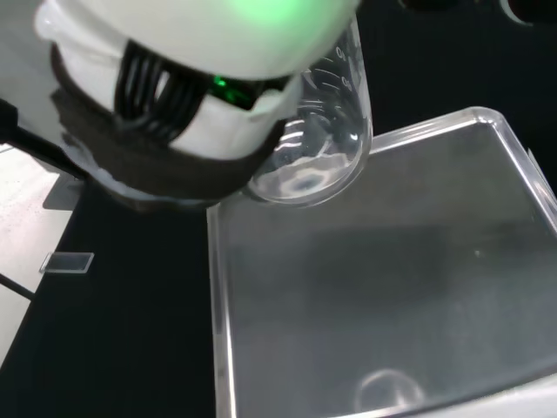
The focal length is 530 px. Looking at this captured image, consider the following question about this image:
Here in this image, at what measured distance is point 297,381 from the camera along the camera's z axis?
258mm

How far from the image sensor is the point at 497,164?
0.31m

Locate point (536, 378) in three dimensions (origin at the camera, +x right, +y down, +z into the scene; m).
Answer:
(0.115, 0.076, 0.242)

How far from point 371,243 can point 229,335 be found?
93 mm

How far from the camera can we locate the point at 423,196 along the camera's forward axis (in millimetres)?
307

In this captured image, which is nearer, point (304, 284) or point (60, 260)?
point (304, 284)

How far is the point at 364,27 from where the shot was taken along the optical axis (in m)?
0.43

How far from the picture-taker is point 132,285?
0.39 meters

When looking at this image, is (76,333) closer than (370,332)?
No

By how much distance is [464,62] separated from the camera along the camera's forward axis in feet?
1.24

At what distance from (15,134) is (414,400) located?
0.39m

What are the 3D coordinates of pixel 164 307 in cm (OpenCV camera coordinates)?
(-8.1, 6.9, 37.4)

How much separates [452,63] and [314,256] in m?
0.18

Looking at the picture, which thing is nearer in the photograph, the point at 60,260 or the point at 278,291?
the point at 278,291

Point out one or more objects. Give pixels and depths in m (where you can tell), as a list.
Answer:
- pan (383, 287): 0.279 m
- beaker (322, 148)

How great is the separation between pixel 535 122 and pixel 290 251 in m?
0.17

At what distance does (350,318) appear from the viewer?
0.27 metres

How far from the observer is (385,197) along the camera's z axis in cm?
31.4
